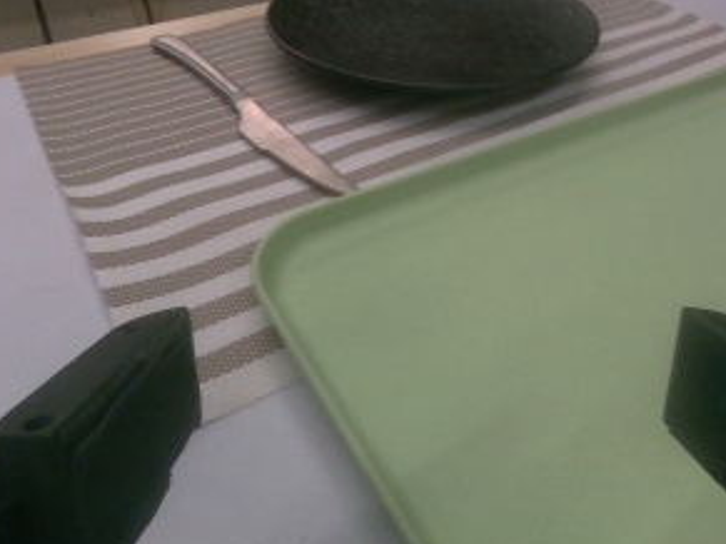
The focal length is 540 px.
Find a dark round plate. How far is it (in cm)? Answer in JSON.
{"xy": [447, 43], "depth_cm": 34.5}
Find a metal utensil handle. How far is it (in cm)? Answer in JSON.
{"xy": [168, 43], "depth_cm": 35.2}
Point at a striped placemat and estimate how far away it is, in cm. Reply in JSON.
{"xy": [178, 195], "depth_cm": 24.4}
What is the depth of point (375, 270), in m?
0.211
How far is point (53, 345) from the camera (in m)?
0.186
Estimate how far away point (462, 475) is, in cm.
15.7
